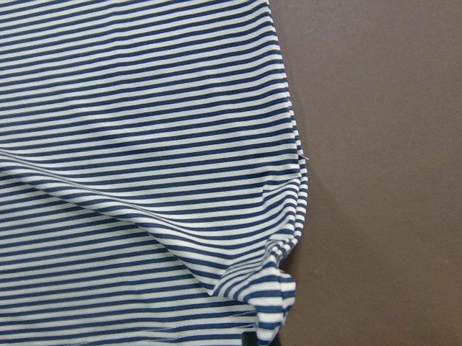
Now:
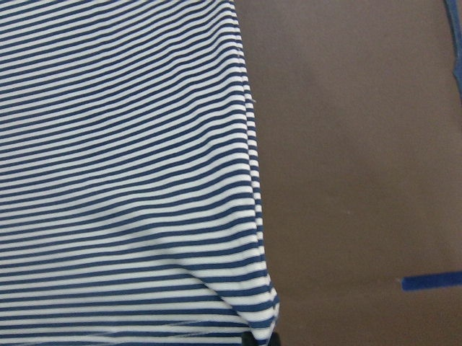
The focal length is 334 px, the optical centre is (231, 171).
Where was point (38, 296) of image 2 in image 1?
out of view
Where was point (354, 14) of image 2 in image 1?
[443, 35]
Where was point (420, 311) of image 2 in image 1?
out of view
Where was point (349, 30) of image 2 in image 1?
[437, 53]
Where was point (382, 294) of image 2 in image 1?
out of view
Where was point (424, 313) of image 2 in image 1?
out of view
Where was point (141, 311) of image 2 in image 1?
out of view
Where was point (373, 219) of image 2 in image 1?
out of view
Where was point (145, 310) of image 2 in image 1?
out of view
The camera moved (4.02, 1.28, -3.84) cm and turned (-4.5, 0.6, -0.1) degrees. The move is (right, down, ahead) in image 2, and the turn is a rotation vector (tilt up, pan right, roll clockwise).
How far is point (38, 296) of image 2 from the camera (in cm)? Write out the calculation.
In image 1: out of view, so can't triangulate
Estimated depth ≈ 21.9 cm
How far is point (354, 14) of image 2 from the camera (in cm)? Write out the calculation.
In image 1: (443, 35)
Lens distortion: small
With the camera's turn undone = (443, 35) rotated by (4.5, -0.6, 0.1) degrees = (446, 5)
Parallax in x = 446 - 354 = 92 px
Pixels from centre = 446 - 231 = 215 px
Depth = (focal length · move right - pixels from centre · move ahead) / parallax = (334 · 4.02 - 215 · (-3.84)) / 92 = (1342.68 - (-825.6)) / 92 = 2168.28 / 92 = 23.6 cm
